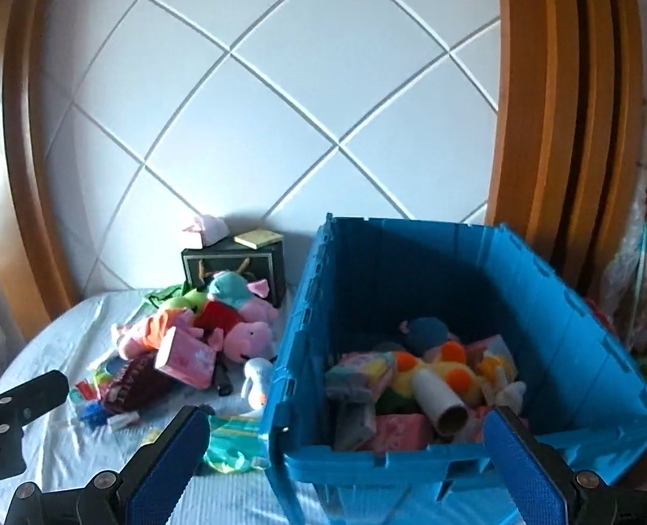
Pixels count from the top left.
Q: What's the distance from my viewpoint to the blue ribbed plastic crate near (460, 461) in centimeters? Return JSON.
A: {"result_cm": 19.6}
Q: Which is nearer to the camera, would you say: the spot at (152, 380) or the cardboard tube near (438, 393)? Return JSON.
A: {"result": "cardboard tube near (438, 393)"}
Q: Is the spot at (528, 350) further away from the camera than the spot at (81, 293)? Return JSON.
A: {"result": false}
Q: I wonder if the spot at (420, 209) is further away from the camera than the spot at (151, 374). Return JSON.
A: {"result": true}
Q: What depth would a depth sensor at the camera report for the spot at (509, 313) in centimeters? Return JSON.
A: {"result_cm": 56.9}
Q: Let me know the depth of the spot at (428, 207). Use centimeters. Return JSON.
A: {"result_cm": 93.3}
